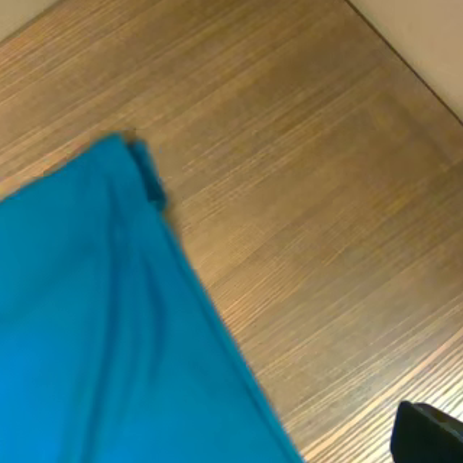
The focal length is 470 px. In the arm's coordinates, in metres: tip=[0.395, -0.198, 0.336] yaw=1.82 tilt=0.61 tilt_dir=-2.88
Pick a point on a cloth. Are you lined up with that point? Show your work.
Cloth: at (42, 321)
Going straight down, the gripper lands at: (180, 354)
Gap right in the picture ≈ -0.131 m
Gap up in the picture ≈ 0.028 m
Picture right, in the arm's axes = (cos(yaw), sin(yaw)) = (cos(1.82), sin(1.82)) = (-0.247, 0.969)
Picture up, in the arm's axes = (-sin(yaw), cos(yaw)) = (-0.969, -0.247)
Move = gap right × picture right + gap up × picture up = -0.131 × (-0.247, 0.969) + 0.028 × (-0.969, -0.247) = (0.005, -0.134) m
Goal = tip + move = (0.395, -0.198) + (0.005, -0.134) = (0.400, -0.332) m
Length of the move = √(0.005² + (-0.134)²) = 0.134 m
Lined up (within 0.02 m)? 0.134 ≥ 0.02, so no
